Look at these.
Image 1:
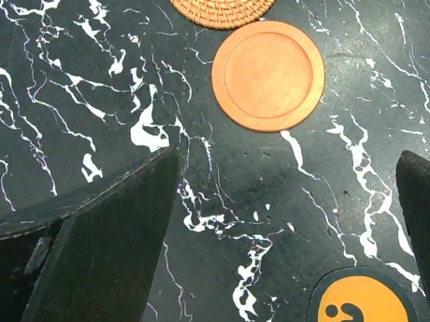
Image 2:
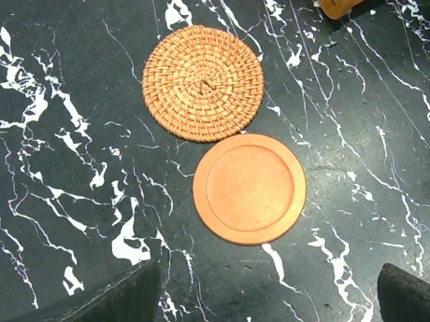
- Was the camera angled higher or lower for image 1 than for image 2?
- Lower.
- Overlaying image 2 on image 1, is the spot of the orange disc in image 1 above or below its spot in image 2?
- Above.
